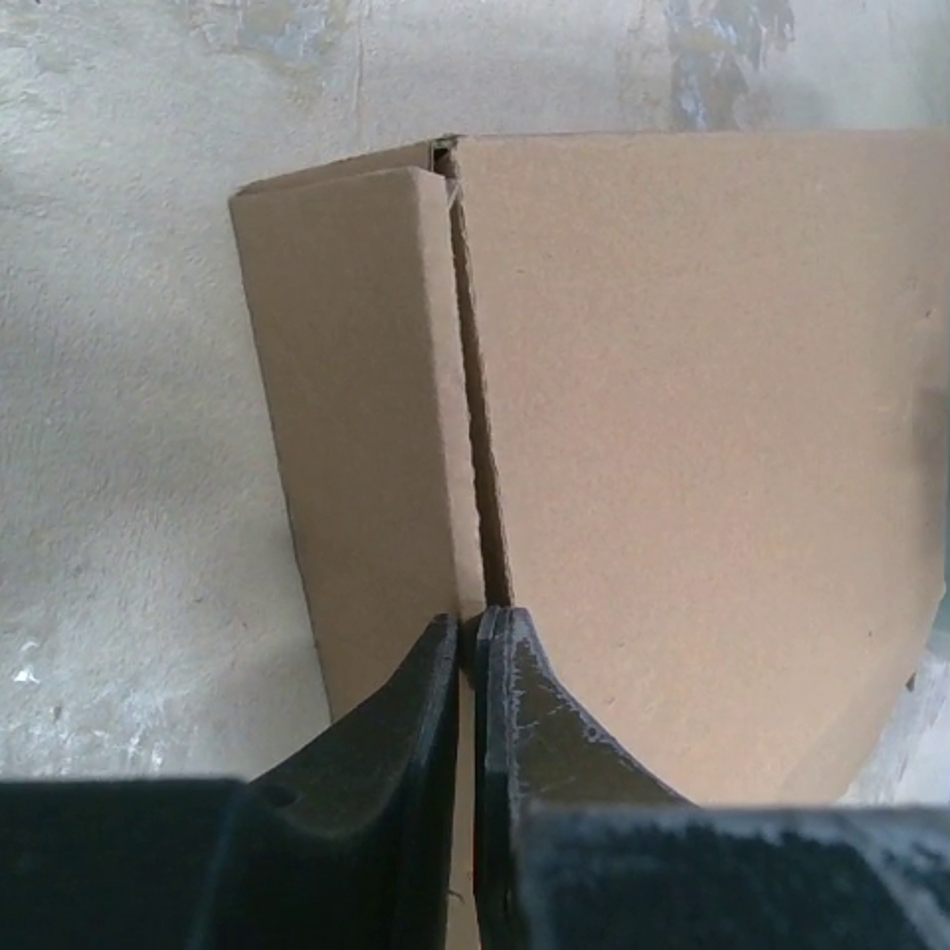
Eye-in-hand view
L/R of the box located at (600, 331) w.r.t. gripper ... Right
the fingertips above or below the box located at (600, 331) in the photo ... Below
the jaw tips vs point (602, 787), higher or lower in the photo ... Higher
